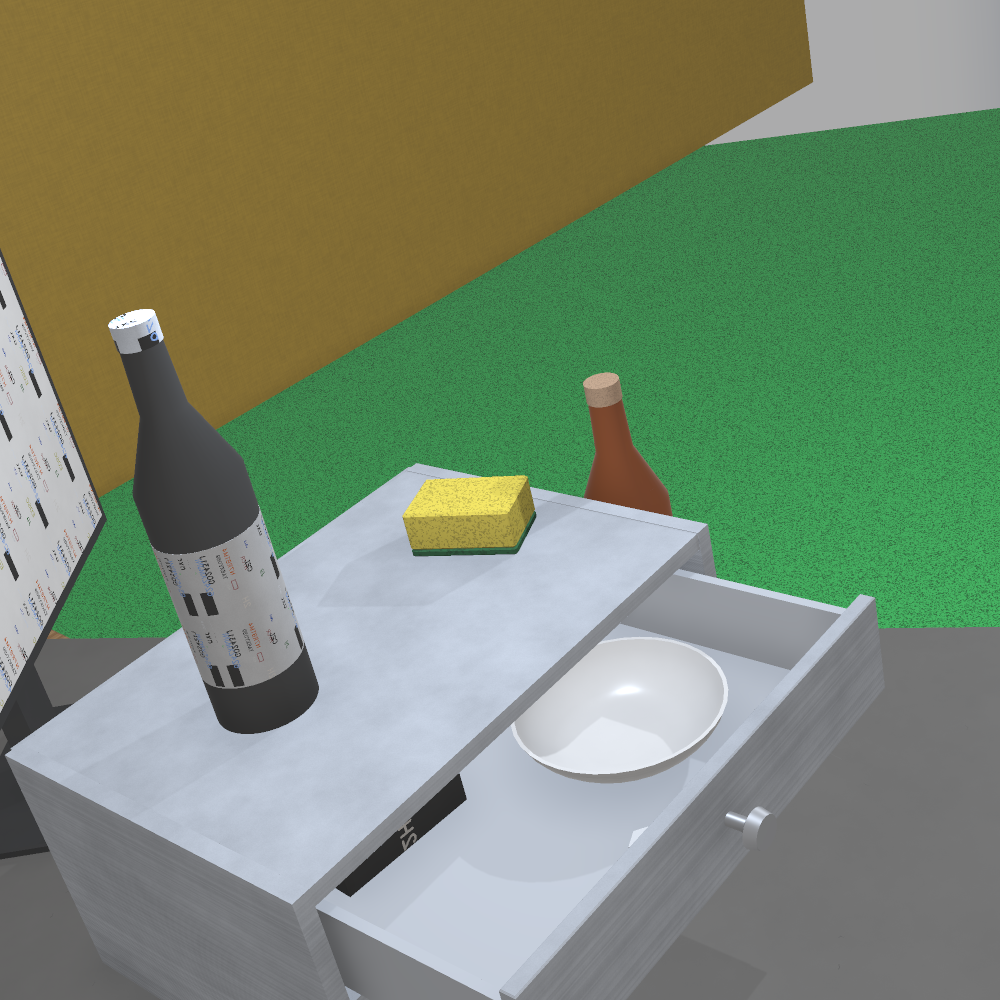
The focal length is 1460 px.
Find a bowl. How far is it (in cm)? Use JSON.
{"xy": [625, 711], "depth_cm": 110.7}
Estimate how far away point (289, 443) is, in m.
3.885
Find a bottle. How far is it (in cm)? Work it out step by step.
Position in the image: (212, 546)
Edges: (131, 312), (273, 729)
Apparent size = sqrt((273 - 131)**2 + (729 - 312)**2) = 441 px
True size ~ 30.6 cm
Depth = focal length * true size / apparent size = 1460 * 30.6 / 441 = 101.3 cm
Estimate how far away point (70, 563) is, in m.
1.472
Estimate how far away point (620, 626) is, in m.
1.214
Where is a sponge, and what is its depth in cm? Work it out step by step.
Position in the image: (470, 516)
Edges: (403, 519), (535, 514)
Apparent size = sqrt((535 - 403)**2 + (519 - 514)**2) = 132 px
True size ~ 10.8 cm
Depth = focal length * true size / apparent size = 1460 * 10.8 / 132 = 119.5 cm
